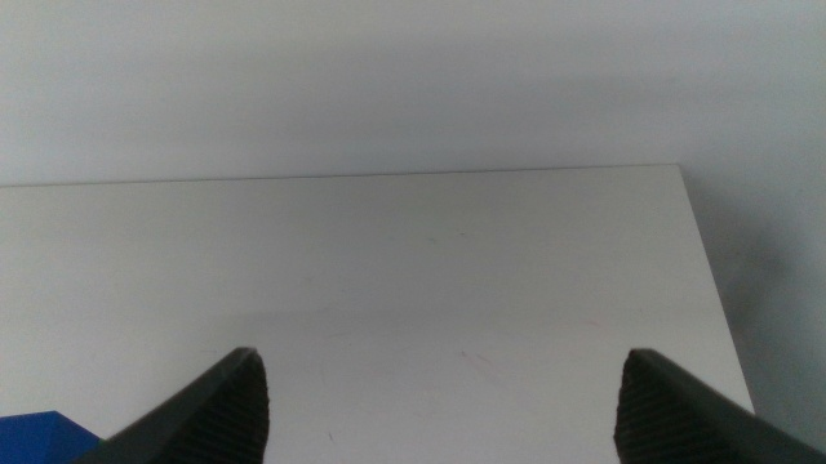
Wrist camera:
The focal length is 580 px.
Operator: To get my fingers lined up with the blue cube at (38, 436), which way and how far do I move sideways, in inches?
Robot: 9.5 in to the left
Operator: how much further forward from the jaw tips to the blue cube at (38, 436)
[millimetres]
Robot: 197 mm
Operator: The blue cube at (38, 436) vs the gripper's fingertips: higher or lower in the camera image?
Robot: lower
